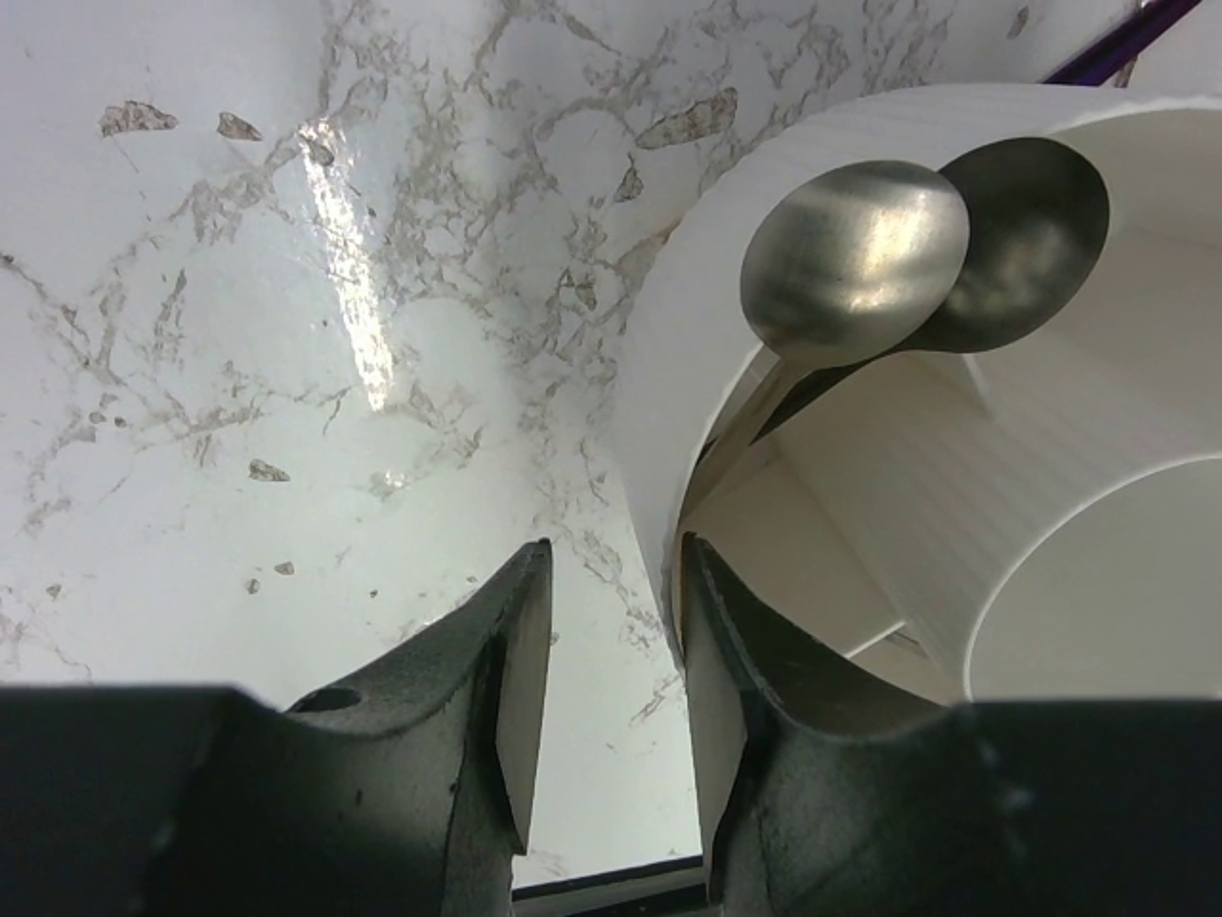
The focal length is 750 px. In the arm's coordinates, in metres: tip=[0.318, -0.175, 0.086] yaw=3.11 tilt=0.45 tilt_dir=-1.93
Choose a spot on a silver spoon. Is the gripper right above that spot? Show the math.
Silver spoon: pixel (854, 258)
Spot straight below the gripper: (575, 410)
Error right in the image ≈ 0.040 m
Error up in the image ≈ 0.058 m
Image right, in the arm's axes = (cos(yaw), sin(yaw)) = (cos(3.11), sin(3.11)) = (-1.000, 0.032)
Image up, in the arm's axes = (-sin(yaw), cos(yaw)) = (-0.032, -1.000)
Move = error right × image right + error up × image up = 0.040 × (-1.000, 0.032) + 0.058 × (-0.032, -1.000) = (-0.042, -0.057) m
Target = tip + move = (0.318, -0.175) + (-0.042, -0.057) = (0.276, -0.232) m
Distance to move = √((-0.042)² + (-0.057)²) = 0.071 m
Lined up (within 0.02 m)? 0.071 ≥ 0.02, so no
